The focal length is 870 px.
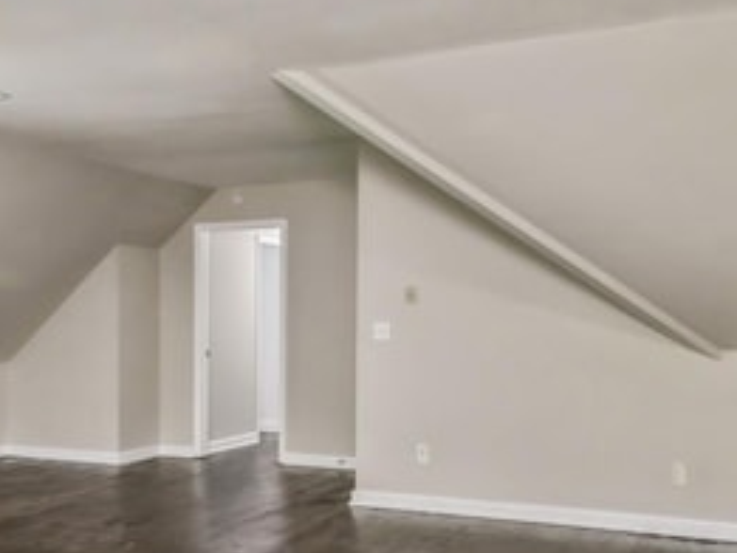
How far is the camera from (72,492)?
5.88 m

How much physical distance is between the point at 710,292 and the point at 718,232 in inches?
15.6

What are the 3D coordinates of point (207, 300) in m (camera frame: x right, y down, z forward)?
(-1.41, 0.22, 7.55)

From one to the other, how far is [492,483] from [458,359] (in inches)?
30.3

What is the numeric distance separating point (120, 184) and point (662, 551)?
14.6ft

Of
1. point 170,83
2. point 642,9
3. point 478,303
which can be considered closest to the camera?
point 642,9

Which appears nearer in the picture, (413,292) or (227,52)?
(227,52)

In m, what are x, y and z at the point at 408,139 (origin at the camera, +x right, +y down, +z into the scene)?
(0.19, -0.67, 4.38)

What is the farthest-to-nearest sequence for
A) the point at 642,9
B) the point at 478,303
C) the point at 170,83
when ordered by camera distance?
the point at 478,303, the point at 170,83, the point at 642,9

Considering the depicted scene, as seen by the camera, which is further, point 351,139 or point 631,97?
point 351,139

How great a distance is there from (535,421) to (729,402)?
1049 mm

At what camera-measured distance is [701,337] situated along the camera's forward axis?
4.78 metres

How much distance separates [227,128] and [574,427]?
105 inches

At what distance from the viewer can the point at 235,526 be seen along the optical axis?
193 inches

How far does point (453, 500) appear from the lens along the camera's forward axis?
5262mm

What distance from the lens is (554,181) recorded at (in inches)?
170

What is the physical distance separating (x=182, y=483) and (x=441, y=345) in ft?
7.39

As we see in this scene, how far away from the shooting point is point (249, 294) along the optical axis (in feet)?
27.1

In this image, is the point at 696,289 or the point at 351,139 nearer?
the point at 696,289

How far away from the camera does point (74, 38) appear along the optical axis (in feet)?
11.7

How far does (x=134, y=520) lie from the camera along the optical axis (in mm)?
5040

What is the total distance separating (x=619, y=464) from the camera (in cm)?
494

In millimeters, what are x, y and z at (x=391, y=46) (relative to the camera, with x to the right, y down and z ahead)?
(89, -958, 3745)
